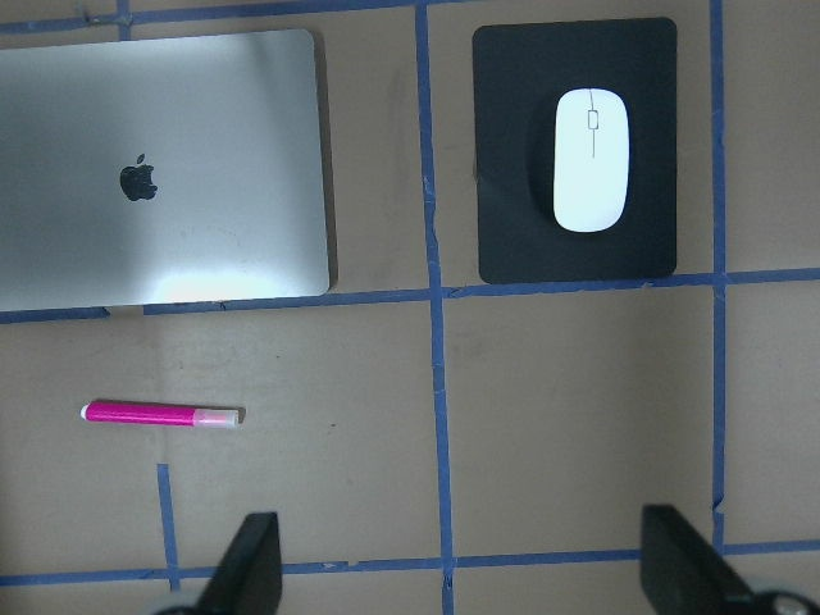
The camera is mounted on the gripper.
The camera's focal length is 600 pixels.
<question>Does the hand have to go higher or lower in its camera image to point at the mouse?
(A) down (B) up</question>
<answer>B</answer>
<question>sideways and vertical correction to aim the gripper at the notebook?
(A) left: 163 millimetres; up: 168 millimetres (B) right: 163 millimetres; up: 168 millimetres (C) left: 163 millimetres; down: 168 millimetres (D) right: 163 millimetres; down: 168 millimetres</question>
<answer>A</answer>
<question>Along the approach vector, what's the offset from the TCP to the mouse?
(A) 326 millimetres (B) 34 millimetres (C) 153 millimetres (D) 72 millimetres</question>
<answer>A</answer>
<question>Measure how far the pen is from the gripper's fingertips.
(A) 289 millimetres (B) 422 millimetres</question>
<answer>B</answer>
<question>Measured only along the gripper's pointing direction, how far away from the fingertips is the notebook?
(A) 820 millimetres (B) 535 millimetres (C) 1258 millimetres (D) 349 millimetres</question>
<answer>D</answer>
<question>Left or right of the gripper: the mouse?
(A) right (B) left</question>
<answer>A</answer>
